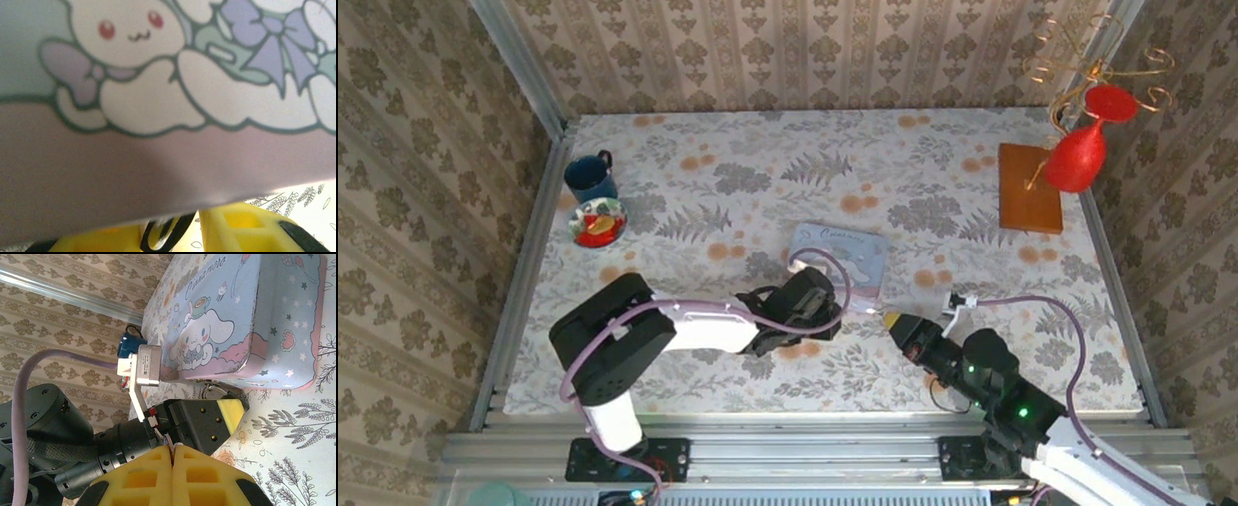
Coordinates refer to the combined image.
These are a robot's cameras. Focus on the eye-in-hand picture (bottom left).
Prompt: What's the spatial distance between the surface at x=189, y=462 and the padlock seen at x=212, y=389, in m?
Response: ~0.160 m

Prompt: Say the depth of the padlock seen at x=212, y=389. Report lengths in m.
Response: ~0.229 m

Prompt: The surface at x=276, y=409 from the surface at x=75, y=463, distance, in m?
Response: ~0.193 m

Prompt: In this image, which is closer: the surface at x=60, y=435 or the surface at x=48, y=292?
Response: the surface at x=60, y=435

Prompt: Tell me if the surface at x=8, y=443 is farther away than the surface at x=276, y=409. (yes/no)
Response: no

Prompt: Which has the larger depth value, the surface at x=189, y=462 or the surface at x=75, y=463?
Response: the surface at x=75, y=463

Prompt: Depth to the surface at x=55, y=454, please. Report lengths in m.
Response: ~0.159 m

